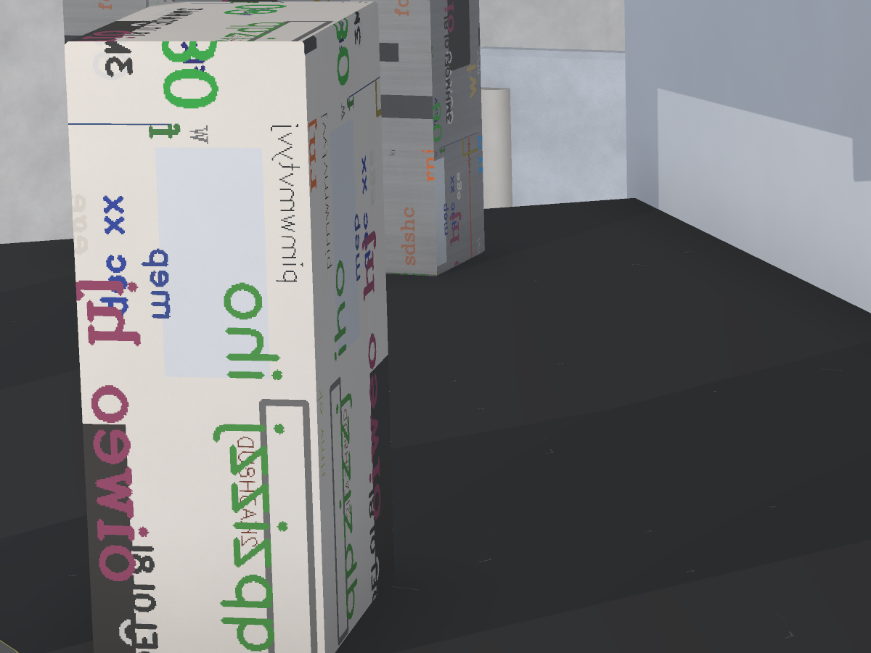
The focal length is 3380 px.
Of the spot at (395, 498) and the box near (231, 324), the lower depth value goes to the box near (231, 324).
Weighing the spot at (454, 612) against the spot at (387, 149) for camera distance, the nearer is the spot at (454, 612).
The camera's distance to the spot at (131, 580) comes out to 90 cm.
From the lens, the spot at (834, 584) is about 96 cm away.
